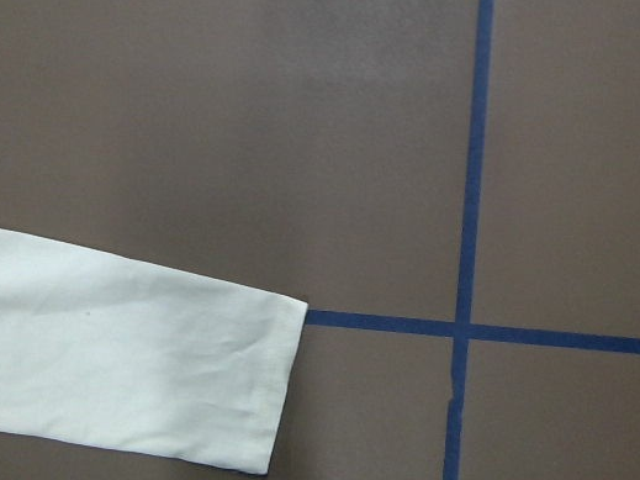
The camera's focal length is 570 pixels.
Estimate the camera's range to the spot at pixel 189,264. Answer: The depth is 382 mm.
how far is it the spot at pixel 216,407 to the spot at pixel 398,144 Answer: It's about 211 mm.
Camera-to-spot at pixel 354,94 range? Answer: The spot at pixel 354,94 sits about 380 mm away.
